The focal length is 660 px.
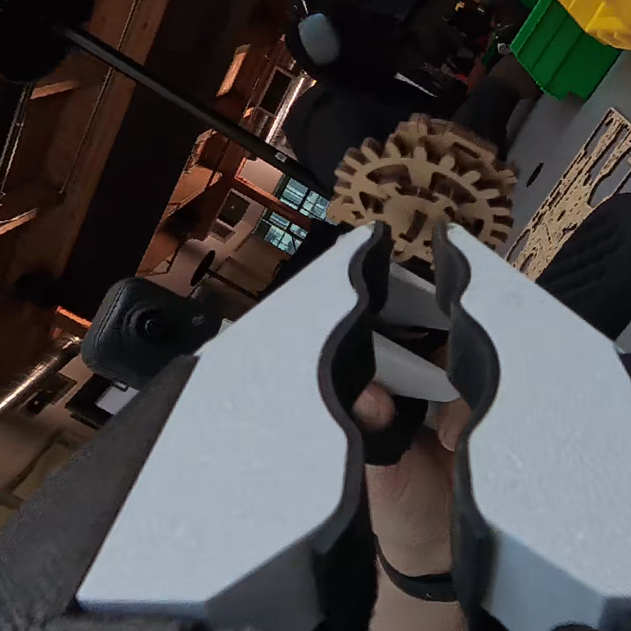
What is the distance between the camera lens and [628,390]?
0.274 feet

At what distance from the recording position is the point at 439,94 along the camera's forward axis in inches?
47.92

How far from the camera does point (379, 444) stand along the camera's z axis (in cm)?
23.9

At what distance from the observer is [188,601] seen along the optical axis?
0.068 metres

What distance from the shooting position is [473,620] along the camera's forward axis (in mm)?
308

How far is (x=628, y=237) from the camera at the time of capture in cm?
34.2

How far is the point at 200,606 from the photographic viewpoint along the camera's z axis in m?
0.067

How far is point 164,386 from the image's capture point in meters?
0.094

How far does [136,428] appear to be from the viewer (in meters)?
0.088
